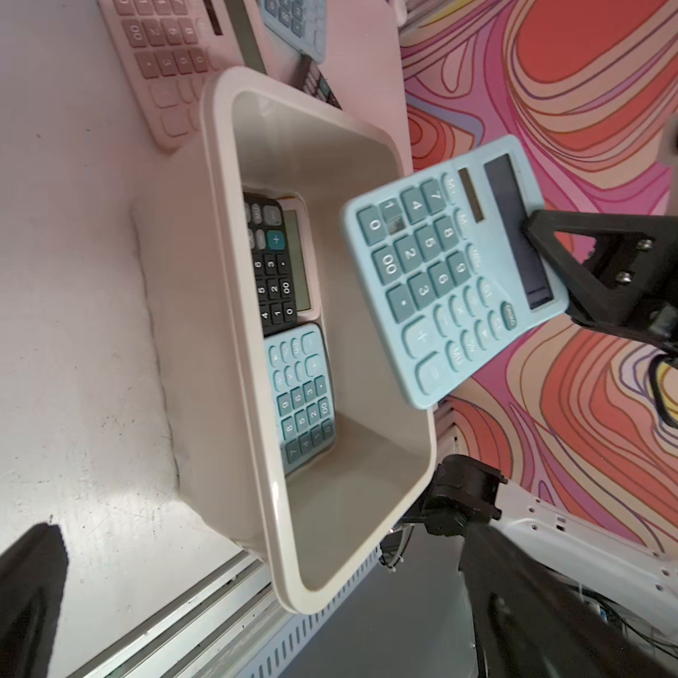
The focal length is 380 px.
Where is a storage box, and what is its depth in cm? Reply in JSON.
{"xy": [310, 139], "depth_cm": 27.5}
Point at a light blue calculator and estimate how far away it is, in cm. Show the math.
Location: (461, 286)
Endpoints: (422, 170), (497, 353)
Size in the image = √((497 - 422)² + (353 - 170)²) = 198 px
Real size ≈ 11.8 cm
Distance from the camera = focal length × real size / size in the image = 380 × 11.8 / 198 = 22.6 cm
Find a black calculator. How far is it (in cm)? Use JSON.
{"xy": [273, 266], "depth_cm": 34.9}
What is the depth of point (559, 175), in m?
0.624
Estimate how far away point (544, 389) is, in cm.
67.1
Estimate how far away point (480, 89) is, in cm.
68.8
